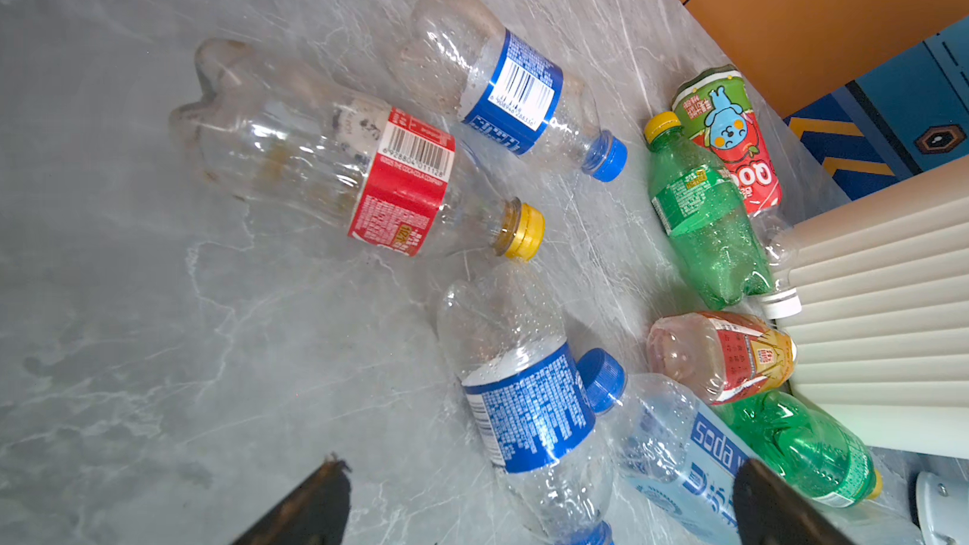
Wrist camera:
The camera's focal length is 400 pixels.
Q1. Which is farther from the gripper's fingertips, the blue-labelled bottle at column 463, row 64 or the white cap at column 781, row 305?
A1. the white cap

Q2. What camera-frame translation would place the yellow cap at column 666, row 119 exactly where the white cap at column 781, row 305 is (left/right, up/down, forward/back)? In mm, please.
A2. right by 100 millimetres, down by 148 millimetres, forward by 4 millimetres

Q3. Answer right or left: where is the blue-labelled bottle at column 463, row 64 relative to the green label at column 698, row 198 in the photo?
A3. left

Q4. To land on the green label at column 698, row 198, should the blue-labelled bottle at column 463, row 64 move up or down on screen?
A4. down

